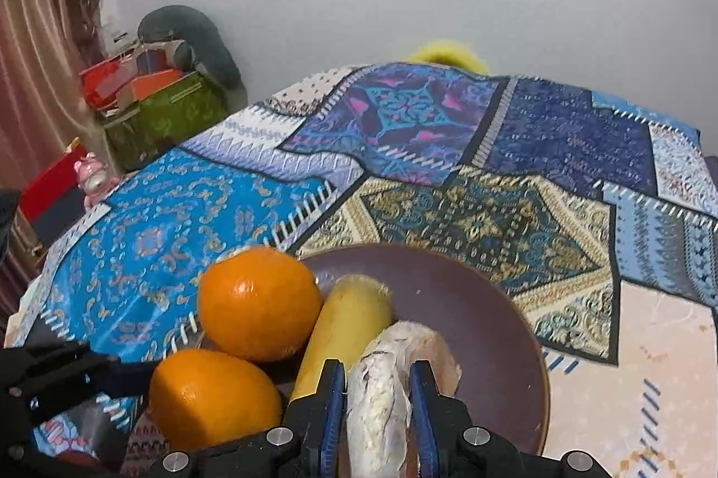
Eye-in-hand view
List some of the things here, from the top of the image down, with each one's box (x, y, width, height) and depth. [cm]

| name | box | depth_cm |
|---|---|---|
| yellow round object | [409, 40, 80, 35] | 94.3 |
| green storage box | [104, 71, 124, 101] | 110.2 |
| pink toy | [74, 152, 47, 59] | 62.8 |
| orange fruit | [197, 246, 126, 116] | 15.2 |
| yellow banana | [291, 275, 101, 126] | 16.5 |

